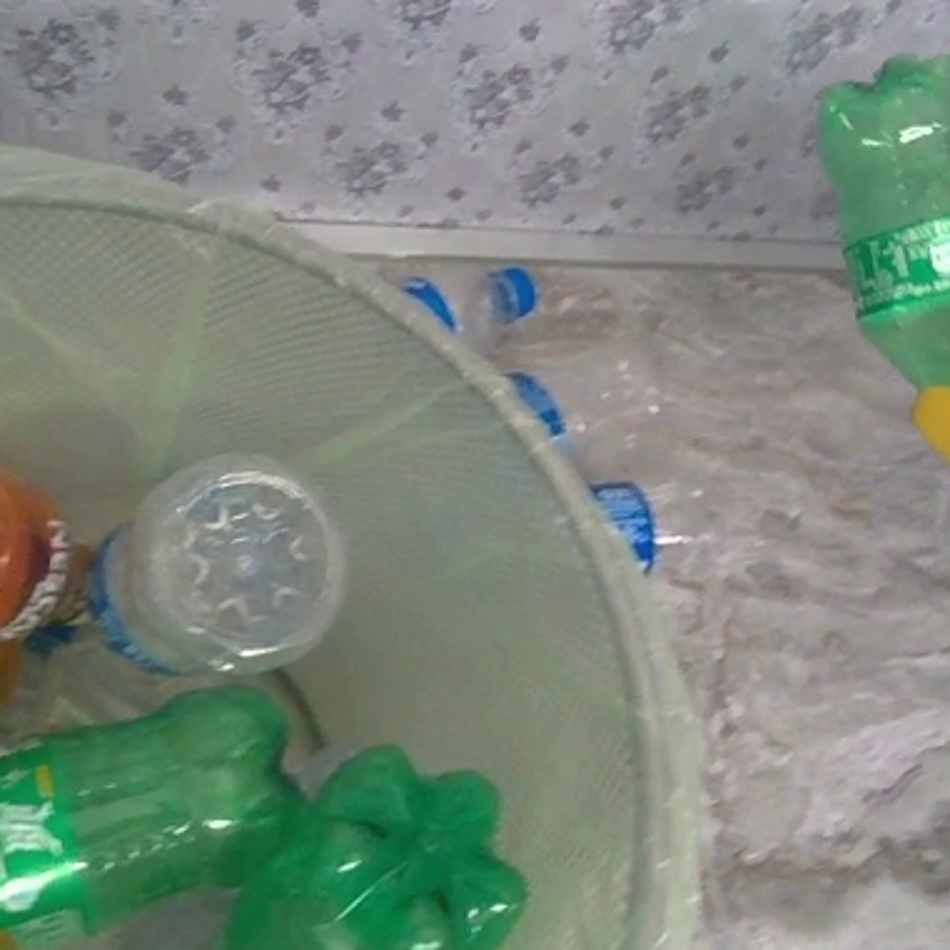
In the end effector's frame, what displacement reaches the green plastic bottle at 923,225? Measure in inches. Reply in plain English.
Move the gripper 7.2 in to the right, 0.1 in up and 13.0 in forward.
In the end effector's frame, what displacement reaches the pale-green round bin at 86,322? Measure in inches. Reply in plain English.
Move the gripper 4.1 in to the left, 0.1 in up and 7.4 in forward.
